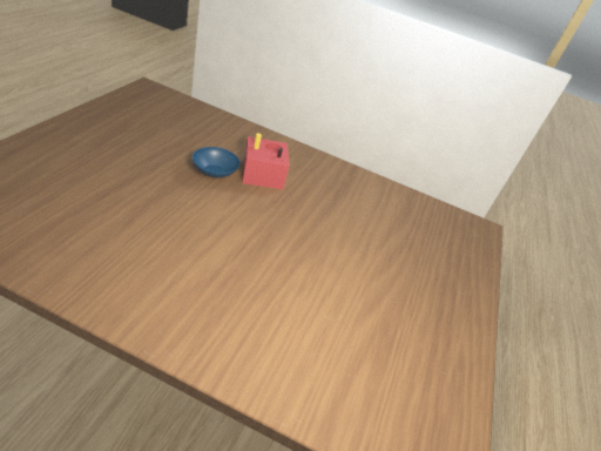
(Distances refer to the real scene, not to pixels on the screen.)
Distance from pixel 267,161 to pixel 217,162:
132 mm
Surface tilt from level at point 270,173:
90 deg
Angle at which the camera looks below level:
38 deg
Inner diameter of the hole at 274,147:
43 mm
